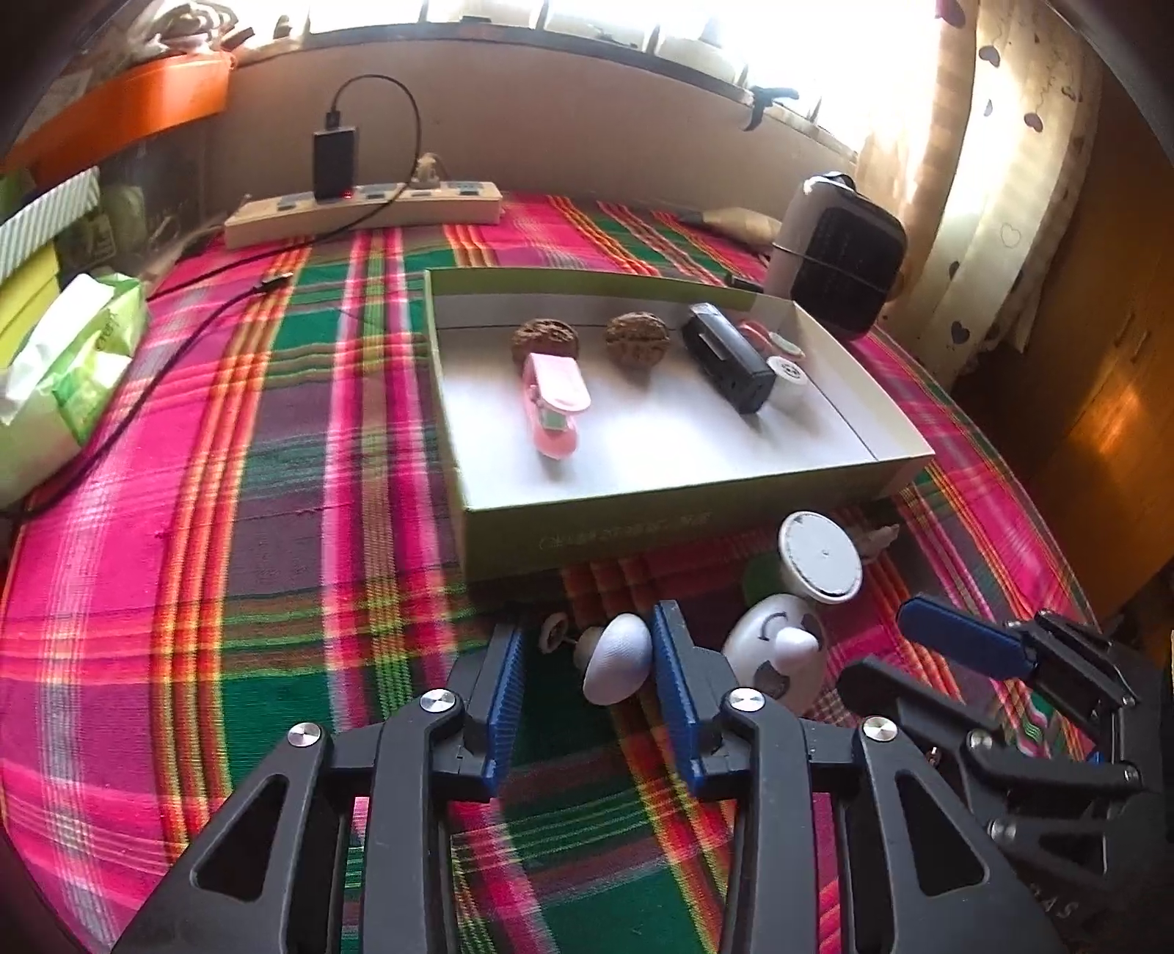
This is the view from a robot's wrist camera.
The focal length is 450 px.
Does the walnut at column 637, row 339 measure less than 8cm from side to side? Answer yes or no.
Yes
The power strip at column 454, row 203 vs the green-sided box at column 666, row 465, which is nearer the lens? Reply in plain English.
It's the green-sided box.
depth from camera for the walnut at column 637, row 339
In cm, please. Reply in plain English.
Estimated at 20.7cm.
